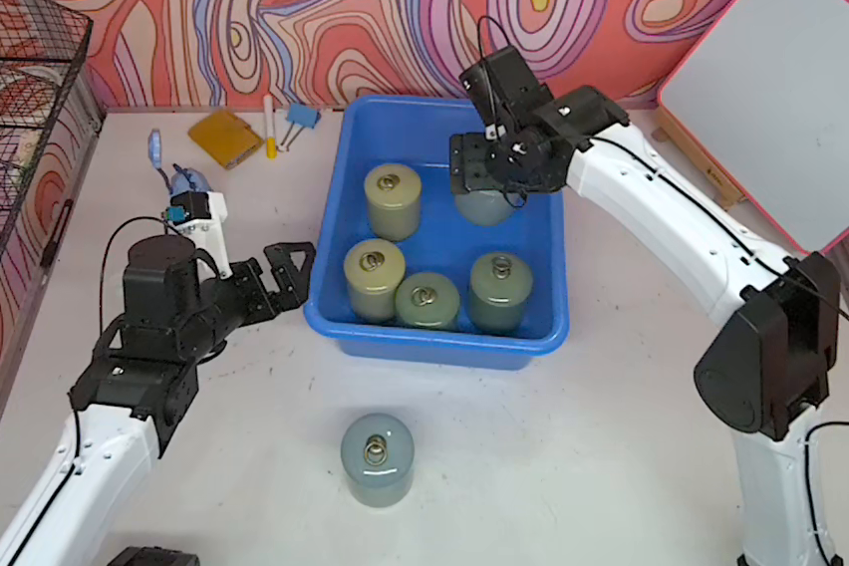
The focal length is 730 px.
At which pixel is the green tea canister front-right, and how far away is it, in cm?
(501, 281), 91.4 cm
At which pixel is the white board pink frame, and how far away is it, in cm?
(824, 123), 97.5 cm
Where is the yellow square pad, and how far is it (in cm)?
(224, 136), 118.0 cm
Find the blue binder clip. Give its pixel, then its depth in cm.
(299, 117), 120.9 cm
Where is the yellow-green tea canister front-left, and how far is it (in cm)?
(373, 267), 91.8 cm
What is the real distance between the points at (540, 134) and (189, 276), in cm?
32.6
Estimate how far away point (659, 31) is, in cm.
115.5
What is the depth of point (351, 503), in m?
0.831
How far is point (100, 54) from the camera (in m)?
1.174
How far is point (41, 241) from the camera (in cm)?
110.4
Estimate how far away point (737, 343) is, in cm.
51.7
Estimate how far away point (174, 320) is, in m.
0.624
